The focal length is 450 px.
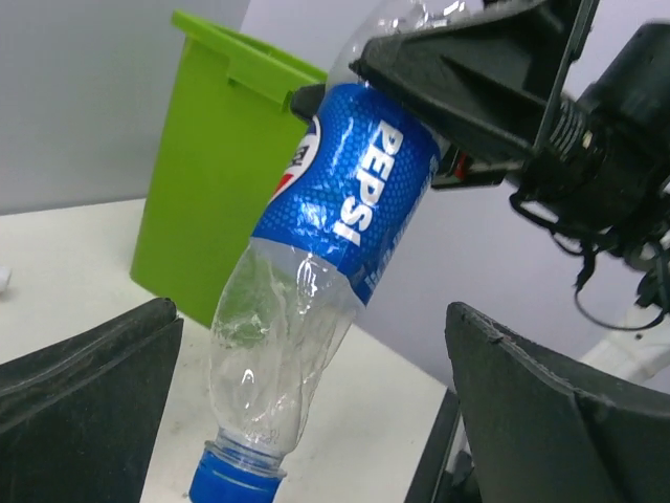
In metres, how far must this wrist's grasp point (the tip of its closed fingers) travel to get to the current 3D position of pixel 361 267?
0.032

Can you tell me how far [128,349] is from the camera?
10.9 centimetres

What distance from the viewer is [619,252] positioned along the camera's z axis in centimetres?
30.4

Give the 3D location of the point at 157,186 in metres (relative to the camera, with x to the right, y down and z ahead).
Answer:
(-0.242, -0.089, 0.612)

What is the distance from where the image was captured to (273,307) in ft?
0.518

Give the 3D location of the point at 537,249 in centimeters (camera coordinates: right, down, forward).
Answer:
(34.8, -0.2, 78.5)

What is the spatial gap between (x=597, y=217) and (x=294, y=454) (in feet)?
1.381

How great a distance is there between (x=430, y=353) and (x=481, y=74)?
761 mm

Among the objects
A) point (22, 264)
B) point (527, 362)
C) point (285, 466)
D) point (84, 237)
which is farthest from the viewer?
point (84, 237)

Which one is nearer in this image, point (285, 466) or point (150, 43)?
point (285, 466)

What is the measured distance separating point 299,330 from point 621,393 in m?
0.102

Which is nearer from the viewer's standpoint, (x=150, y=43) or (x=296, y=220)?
(x=296, y=220)

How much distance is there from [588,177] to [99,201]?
0.822m

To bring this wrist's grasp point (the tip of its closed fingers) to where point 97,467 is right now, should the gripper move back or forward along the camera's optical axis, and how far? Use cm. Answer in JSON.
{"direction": "back", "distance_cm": 5.4}

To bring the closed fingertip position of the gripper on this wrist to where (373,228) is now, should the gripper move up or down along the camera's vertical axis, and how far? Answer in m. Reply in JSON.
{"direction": "up", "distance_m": 0.027}

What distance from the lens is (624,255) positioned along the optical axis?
304 millimetres

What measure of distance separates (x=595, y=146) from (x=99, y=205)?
2.656 ft

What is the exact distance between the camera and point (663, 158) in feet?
0.863

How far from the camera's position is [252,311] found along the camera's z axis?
0.160m

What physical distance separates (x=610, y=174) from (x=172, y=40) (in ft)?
2.466

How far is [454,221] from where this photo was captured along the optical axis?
2.707 feet

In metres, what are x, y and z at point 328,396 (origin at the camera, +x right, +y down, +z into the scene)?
(-0.010, 0.209, 0.649)

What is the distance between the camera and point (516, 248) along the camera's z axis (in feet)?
2.610

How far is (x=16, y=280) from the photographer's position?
22.45 inches

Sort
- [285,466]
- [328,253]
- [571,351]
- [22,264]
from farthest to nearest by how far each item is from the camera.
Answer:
[571,351]
[22,264]
[285,466]
[328,253]

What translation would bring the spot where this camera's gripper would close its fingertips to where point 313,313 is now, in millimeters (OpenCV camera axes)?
(1, 3, 11)

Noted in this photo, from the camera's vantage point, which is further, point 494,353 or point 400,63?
point 400,63
